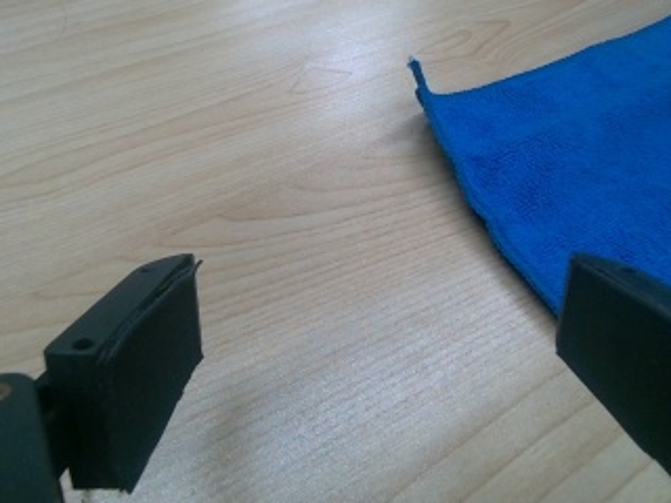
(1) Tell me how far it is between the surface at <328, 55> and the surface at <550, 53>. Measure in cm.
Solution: around 11.2 centimeters
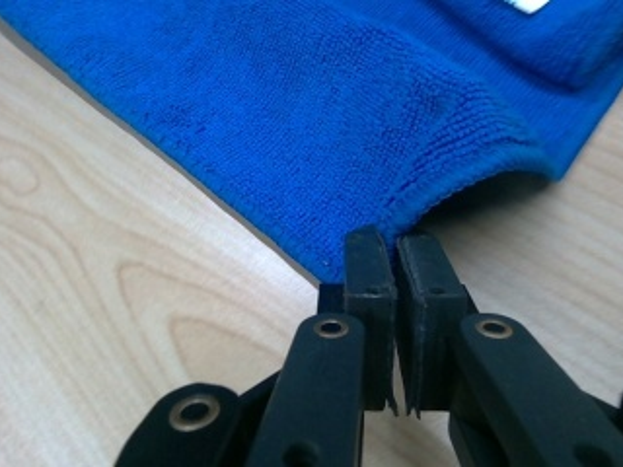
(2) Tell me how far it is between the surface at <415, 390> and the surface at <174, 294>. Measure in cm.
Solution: around 8.5 centimeters
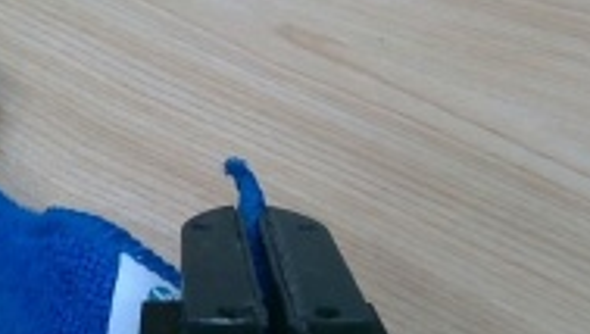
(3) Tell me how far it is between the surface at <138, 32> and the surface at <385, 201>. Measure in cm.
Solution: around 9.1 centimeters
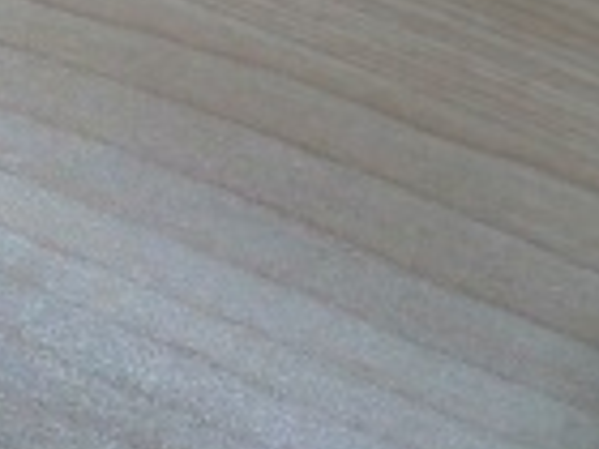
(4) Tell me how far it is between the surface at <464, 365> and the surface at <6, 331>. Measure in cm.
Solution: around 5.1 centimeters
